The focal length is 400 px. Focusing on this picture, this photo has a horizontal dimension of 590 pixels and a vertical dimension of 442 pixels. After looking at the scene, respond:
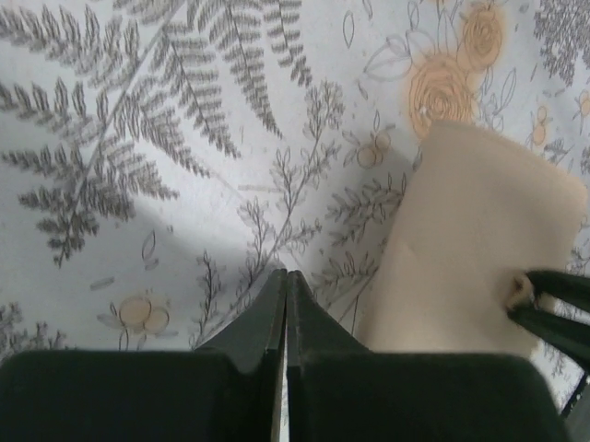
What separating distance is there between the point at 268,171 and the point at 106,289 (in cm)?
6.7

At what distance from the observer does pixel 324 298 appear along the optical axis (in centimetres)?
16.4

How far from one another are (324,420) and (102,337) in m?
0.12

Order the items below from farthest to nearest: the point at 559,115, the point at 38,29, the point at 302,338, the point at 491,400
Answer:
the point at 559,115 → the point at 38,29 → the point at 302,338 → the point at 491,400

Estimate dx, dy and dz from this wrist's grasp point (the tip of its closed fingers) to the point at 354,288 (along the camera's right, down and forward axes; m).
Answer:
(0.028, 0.009, 0.021)

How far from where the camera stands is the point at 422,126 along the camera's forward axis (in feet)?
0.58

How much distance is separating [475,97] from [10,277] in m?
0.20

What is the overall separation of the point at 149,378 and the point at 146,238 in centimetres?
10.2

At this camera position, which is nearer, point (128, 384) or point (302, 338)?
point (128, 384)

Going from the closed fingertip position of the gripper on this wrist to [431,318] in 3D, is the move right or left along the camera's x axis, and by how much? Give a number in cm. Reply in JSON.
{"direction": "right", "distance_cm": 4.9}

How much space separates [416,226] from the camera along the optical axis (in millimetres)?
136

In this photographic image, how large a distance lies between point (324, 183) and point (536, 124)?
140 millimetres

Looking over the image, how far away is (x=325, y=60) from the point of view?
0.15 meters

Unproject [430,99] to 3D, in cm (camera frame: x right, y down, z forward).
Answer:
(6.1, -5.4, 17.7)

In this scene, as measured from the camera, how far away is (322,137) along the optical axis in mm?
153

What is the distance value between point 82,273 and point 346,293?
0.330 ft

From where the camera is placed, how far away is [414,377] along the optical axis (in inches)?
1.26

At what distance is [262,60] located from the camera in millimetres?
138

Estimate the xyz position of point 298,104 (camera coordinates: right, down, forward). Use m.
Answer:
(0.001, -0.043, 0.147)

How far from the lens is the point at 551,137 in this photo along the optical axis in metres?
0.23

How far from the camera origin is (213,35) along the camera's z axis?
12.9cm

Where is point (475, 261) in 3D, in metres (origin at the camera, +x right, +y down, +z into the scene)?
(0.062, 0.014, 0.136)

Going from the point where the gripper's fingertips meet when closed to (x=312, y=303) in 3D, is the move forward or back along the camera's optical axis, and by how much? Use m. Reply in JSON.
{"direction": "back", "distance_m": 0.044}

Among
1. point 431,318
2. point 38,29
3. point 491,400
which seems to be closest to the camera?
point 491,400

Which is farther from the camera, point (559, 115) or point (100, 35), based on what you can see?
point (559, 115)

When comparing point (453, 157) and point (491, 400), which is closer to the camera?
point (491, 400)

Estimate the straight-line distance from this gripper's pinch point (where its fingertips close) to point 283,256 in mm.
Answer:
8
